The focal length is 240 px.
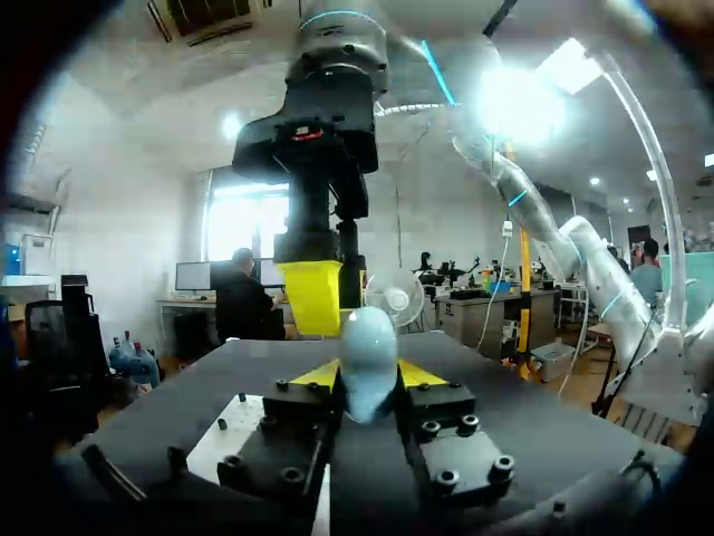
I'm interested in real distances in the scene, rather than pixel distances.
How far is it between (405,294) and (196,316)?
8.342 ft

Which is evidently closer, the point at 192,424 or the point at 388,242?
the point at 192,424

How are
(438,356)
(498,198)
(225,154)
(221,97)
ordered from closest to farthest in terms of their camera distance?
(438,356) → (221,97) → (225,154) → (498,198)

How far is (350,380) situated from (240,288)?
169.3 centimetres

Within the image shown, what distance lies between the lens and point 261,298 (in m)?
1.59

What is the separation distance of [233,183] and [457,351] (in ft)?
10.49

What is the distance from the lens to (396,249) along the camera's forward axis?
2.76 metres

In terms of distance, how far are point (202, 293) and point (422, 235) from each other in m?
2.70

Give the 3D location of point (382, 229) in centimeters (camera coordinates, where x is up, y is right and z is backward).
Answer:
(51.6, 17.3, -275.2)

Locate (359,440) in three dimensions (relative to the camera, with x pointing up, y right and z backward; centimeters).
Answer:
(-19.6, -0.9, -22.5)

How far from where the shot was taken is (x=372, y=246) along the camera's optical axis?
2.74 meters

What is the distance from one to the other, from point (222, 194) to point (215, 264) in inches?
42.37

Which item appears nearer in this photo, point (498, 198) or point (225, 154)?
point (225, 154)

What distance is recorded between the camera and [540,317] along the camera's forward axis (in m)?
1.60

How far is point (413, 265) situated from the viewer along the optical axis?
9.082ft

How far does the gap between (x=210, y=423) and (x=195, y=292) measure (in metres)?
2.65

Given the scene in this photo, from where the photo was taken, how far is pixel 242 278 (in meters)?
1.53

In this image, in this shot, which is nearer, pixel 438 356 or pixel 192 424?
pixel 192 424

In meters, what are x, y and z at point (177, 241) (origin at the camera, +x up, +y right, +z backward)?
(0.400, -2.422, -2.264)

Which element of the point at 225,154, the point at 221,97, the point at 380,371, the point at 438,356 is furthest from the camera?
the point at 225,154

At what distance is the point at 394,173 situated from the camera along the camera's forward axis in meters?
2.76

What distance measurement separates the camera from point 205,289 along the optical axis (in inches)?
86.44

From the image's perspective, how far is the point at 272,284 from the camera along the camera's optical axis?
2.31 meters
